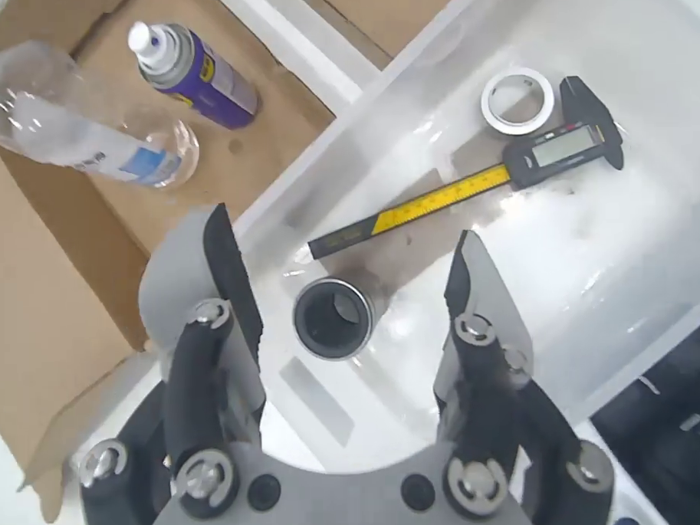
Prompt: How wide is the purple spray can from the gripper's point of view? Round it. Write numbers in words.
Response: four centimetres

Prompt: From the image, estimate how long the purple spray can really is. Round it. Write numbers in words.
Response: eleven centimetres

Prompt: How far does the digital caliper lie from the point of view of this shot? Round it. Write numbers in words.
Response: twenty-seven centimetres

